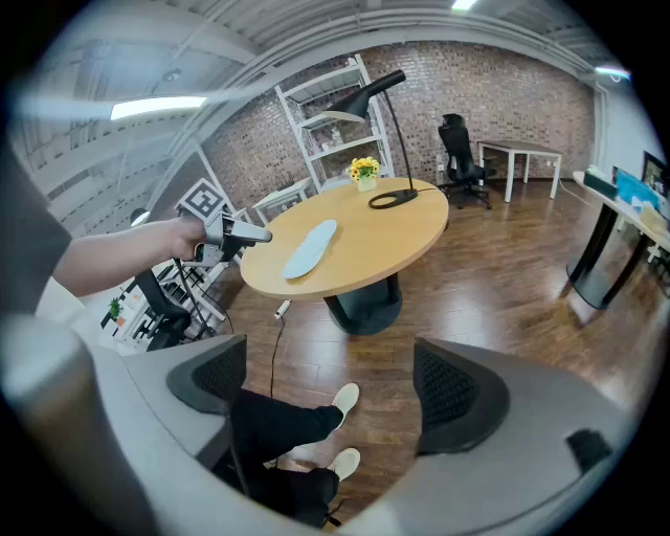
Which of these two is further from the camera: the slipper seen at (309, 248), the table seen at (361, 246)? The slipper.
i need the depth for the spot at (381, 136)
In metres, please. 1.590m.
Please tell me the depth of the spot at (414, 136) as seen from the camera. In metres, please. 1.955m.
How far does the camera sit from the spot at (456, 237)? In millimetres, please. 1437mm.
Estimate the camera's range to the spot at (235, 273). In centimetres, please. 248.0cm.
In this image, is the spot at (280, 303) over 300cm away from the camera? No.
